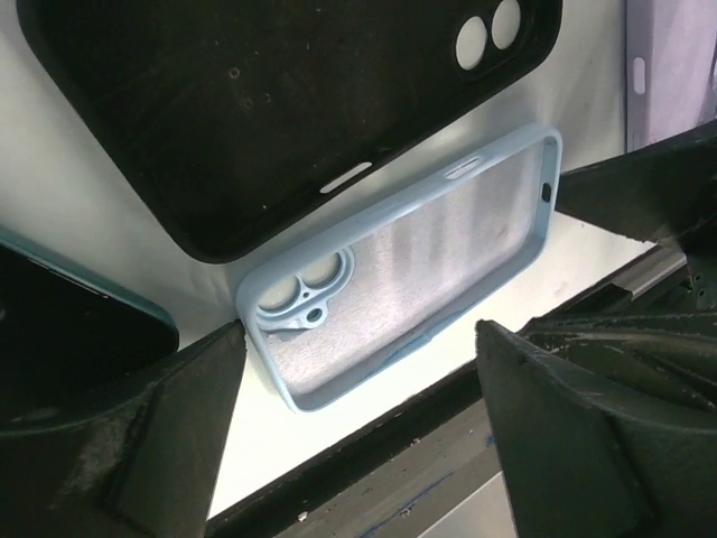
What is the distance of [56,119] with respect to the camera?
96mm

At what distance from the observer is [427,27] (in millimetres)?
135

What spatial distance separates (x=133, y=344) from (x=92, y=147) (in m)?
0.05

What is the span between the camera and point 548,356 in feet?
0.35

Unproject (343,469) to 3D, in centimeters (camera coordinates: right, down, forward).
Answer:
(-1.1, 10.9, 24.3)

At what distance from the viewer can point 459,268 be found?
0.20 m

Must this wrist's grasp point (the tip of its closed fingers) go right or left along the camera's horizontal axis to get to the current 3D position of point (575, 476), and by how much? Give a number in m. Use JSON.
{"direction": "right", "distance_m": 0.040}

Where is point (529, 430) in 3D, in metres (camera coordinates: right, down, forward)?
(0.038, 0.036, 0.100)

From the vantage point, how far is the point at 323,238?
0.481ft

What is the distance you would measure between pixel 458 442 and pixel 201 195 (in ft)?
0.83

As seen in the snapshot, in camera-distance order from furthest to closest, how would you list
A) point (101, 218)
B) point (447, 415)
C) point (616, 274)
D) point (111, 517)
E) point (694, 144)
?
point (616, 274)
point (447, 415)
point (694, 144)
point (101, 218)
point (111, 517)

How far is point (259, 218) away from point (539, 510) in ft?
0.34

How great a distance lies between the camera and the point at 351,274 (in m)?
0.17

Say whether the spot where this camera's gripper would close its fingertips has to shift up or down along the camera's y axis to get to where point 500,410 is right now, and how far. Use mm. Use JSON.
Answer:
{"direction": "down", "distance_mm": 21}

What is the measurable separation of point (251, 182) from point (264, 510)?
177mm

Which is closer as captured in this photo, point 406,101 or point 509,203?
point 406,101

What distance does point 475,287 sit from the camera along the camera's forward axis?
221 mm

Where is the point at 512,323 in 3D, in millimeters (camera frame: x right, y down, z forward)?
(92, 31, 269)

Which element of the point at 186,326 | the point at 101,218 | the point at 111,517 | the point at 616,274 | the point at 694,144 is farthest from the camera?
the point at 616,274

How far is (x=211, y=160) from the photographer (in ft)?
0.38

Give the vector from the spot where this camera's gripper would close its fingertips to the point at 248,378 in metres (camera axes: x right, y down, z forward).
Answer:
(-0.041, 0.022, 0.015)

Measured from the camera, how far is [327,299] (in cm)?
16.6

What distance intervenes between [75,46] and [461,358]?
0.728 ft

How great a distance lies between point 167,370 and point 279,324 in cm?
6.0

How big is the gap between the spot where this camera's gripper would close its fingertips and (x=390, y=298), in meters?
0.04

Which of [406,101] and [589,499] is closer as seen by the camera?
[589,499]
